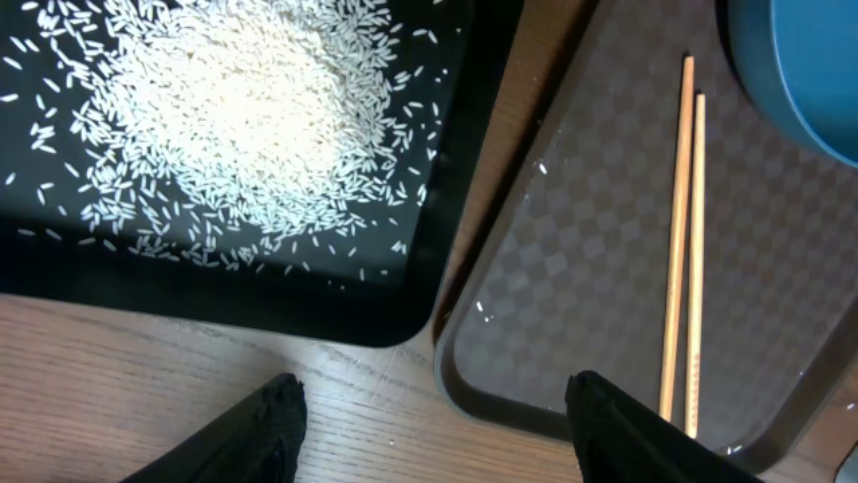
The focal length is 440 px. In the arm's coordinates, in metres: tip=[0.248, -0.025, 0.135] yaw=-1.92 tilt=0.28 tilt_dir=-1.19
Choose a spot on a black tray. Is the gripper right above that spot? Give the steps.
Black tray: at (373, 313)
Where the gripper would land: (374, 234)
Error right in the picture ≈ -0.002 m
Error up in the picture ≈ -0.042 m
Picture right, in the arm's axes = (cos(yaw), sin(yaw)) = (cos(-1.92), sin(-1.92)) = (-0.342, -0.940)
Picture up, in the arm's axes = (-sin(yaw), cos(yaw)) = (0.940, -0.342)
Move = error right * picture right + error up * picture up = -0.002 * (-0.342, -0.940) + (-0.042) * (0.940, -0.342) = (-0.039, 0.016) m
Goal = tip + move = (0.248, -0.025) + (-0.039, 0.016) = (0.209, -0.009) m
Length of the move = sqrt((-0.039)^2 + 0.016^2) = 0.042 m
Lined up (within 0.02 m)? 0.042 >= 0.02, so no
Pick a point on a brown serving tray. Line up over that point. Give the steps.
Brown serving tray: at (558, 313)
Where the gripper would land: (374, 234)
Error right in the picture ≈ 0.112 m
Error up in the picture ≈ -0.055 m
Picture right, in the arm's axes = (cos(yaw), sin(yaw)) = (cos(-1.92), sin(-1.92)) = (-0.342, -0.940)
Picture up, in the arm's axes = (-sin(yaw), cos(yaw)) = (0.940, -0.342)
Move = error right * picture right + error up * picture up = 0.112 * (-0.342, -0.940) + (-0.055) * (0.940, -0.342) = (-0.090, -0.086) m
Goal = tip + move = (0.248, -0.025) + (-0.090, -0.086) = (0.158, -0.111) m
Length of the move = sqrt((-0.090)^2 + (-0.086)^2) = 0.124 m
Lined up before moving (within 0.02 m)? 0.124 >= 0.02, so no
